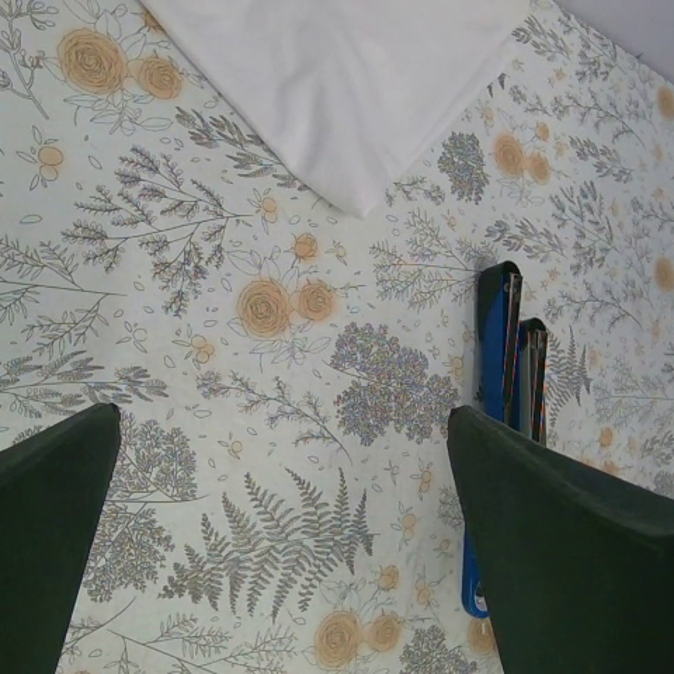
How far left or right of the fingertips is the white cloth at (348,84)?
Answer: 4.4 cm to the right
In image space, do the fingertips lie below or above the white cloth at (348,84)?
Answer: below
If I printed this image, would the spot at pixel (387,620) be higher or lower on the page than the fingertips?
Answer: lower
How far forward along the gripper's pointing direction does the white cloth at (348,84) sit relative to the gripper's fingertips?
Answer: 31.0 cm
